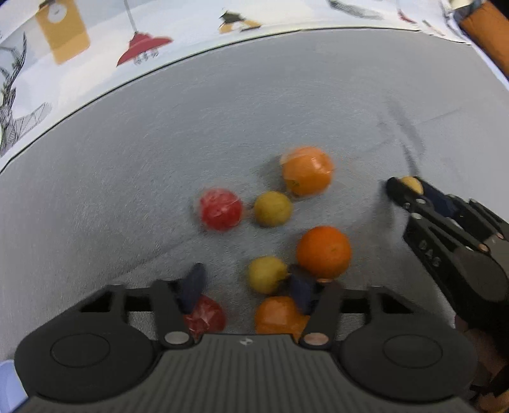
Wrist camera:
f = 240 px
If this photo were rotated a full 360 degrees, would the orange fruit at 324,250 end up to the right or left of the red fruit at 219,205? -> right
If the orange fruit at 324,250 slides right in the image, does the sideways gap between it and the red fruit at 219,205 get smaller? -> no
